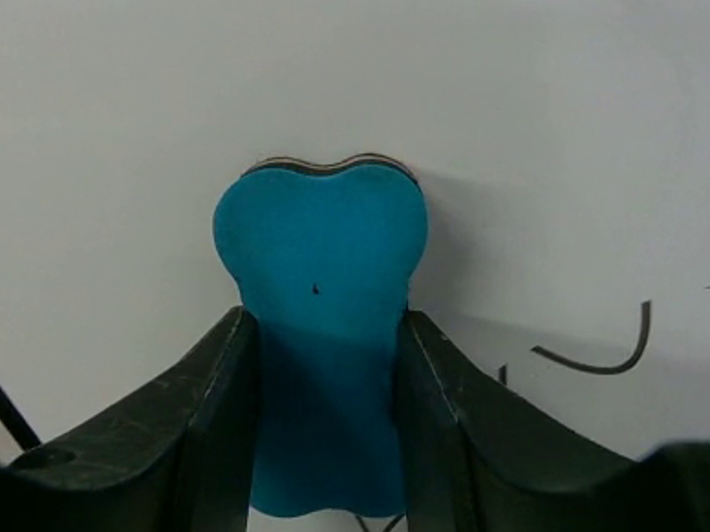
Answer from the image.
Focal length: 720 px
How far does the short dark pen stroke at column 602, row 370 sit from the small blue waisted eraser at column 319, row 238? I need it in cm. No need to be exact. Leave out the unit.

6

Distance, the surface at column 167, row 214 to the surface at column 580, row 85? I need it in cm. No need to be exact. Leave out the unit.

9

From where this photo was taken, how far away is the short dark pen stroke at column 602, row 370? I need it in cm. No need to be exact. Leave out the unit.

15

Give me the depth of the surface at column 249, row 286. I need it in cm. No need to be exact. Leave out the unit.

13

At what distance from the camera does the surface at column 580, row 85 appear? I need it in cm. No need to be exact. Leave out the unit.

14

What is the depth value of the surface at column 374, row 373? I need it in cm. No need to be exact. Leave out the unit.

14

